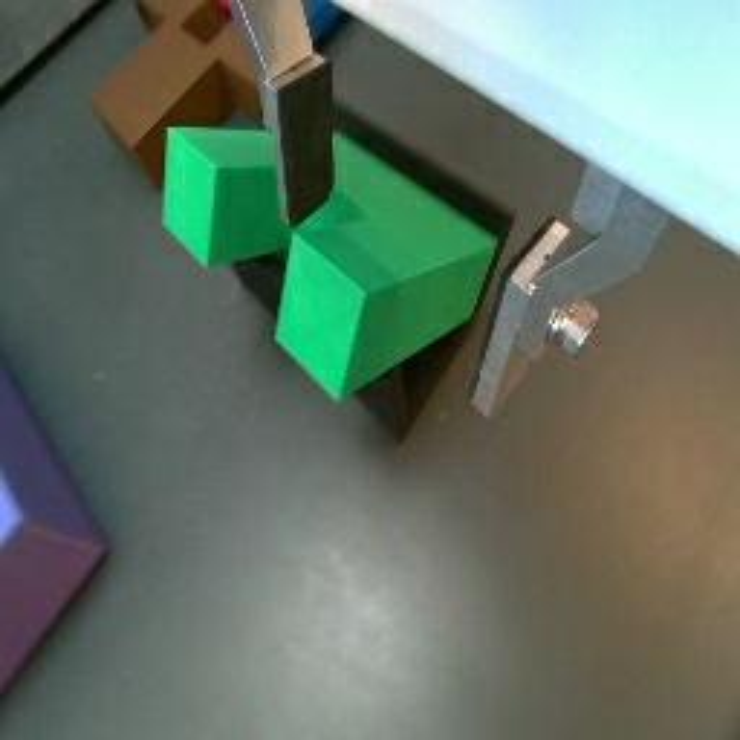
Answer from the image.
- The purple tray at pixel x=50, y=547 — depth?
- 18.7cm
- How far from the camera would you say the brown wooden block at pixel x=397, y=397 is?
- 18.4cm
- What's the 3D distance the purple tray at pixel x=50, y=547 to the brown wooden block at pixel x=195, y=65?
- 22.7cm
